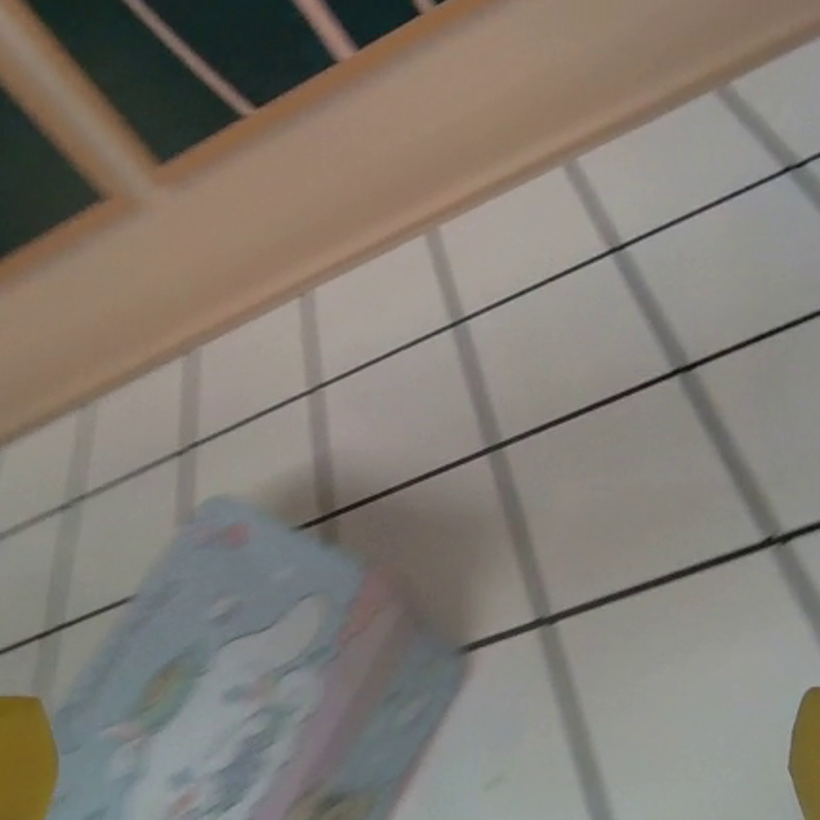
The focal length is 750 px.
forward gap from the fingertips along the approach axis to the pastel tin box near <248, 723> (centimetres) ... 13.3
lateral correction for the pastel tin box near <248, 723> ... left
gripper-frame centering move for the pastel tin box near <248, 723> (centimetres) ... 5.9 to the left, 13.7 down
